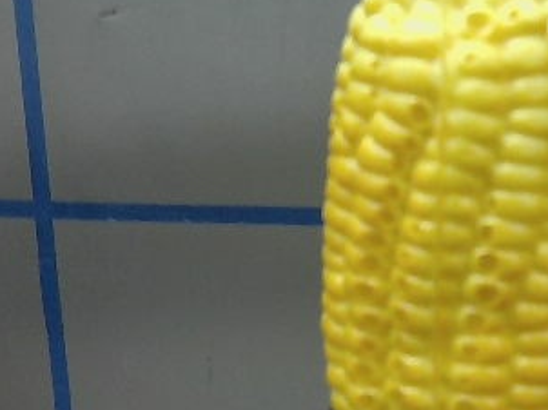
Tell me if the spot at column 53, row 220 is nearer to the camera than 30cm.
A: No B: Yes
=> A: No
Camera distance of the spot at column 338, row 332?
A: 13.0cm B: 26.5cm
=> A: 13.0cm
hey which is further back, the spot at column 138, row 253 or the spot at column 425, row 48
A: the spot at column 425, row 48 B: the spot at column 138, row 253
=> B: the spot at column 138, row 253
